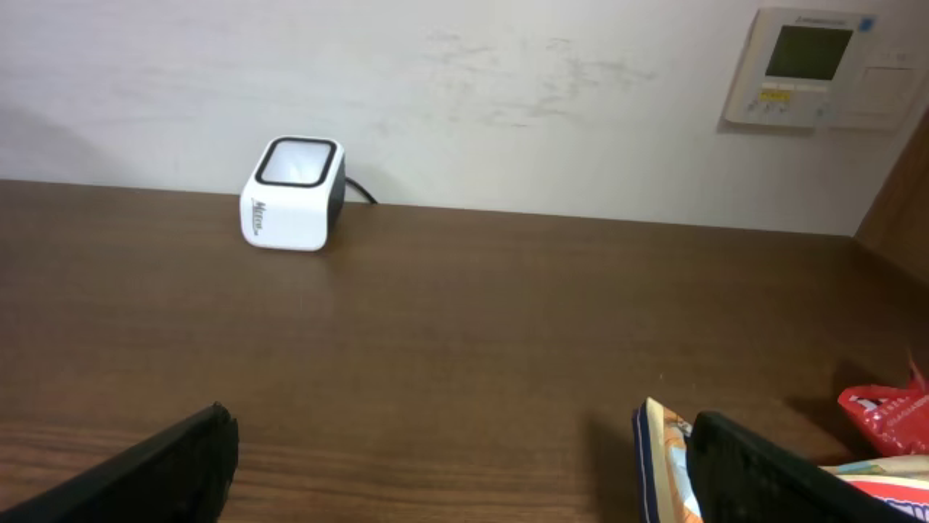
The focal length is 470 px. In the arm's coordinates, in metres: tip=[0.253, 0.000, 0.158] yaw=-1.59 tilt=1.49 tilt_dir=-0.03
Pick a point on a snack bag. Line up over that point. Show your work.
Snack bag: at (889, 411)
Going straight down, the gripper lands: below the image
Offset right in the image ≈ 0.290 m
Offset up in the image ≈ 0.156 m
Image right, in the arm's axes = (cos(yaw), sin(yaw)) = (cos(-1.59), sin(-1.59)) = (-0.019, -1.000)
Image up, in the arm's axes = (-sin(yaw), cos(yaw)) = (1.000, -0.019)
Move = offset right × image right + offset up × image up = 0.290 × (-0.019, -1.000) + 0.156 × (1.000, -0.019) = (0.150, -0.293) m
Target = tip + move = (0.253, 0.000) + (0.150, -0.293) = (0.403, -0.293) m
Length of the move = √(0.150² + (-0.293)²) = 0.329 m
Lined up before moving (within 0.02 m)? 0.329 ≥ 0.02, so no
